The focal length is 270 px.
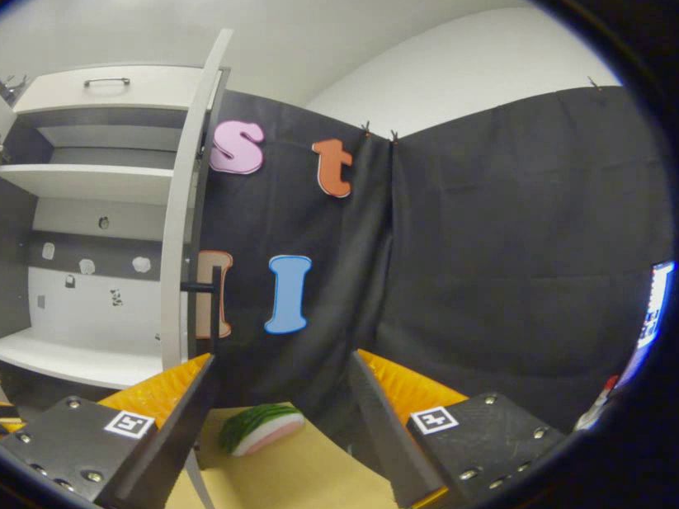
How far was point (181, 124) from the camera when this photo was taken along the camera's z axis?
1.367 feet

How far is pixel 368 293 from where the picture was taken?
40.17 inches

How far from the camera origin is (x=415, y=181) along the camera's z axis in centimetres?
101.9

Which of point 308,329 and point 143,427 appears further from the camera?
point 308,329

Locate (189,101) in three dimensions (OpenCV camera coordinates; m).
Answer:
(-0.268, -0.336, 0.364)

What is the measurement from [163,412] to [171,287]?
0.389ft

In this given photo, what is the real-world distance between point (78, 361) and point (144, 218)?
47.3 cm

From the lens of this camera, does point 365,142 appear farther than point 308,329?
Yes

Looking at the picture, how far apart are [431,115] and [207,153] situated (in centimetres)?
113.6

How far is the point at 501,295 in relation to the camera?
28.23 inches

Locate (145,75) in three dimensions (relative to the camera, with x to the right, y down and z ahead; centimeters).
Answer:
(-36.4, -42.3, 30.7)

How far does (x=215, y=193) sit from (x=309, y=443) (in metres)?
1.018

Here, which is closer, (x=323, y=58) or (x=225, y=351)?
(x=225, y=351)

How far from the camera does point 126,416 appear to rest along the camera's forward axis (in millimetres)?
54

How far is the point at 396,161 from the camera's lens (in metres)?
1.106

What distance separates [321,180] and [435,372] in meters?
0.882

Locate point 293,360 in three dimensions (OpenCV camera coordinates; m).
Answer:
(-0.152, 0.441, 0.888)

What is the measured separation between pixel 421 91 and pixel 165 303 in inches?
59.96

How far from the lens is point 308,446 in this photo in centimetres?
68.3

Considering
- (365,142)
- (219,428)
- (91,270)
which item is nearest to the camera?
(91,270)

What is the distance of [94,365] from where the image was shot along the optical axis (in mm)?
362

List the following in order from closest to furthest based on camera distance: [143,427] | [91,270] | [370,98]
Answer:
[143,427] → [91,270] → [370,98]

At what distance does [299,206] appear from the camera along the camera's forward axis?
0.871 meters
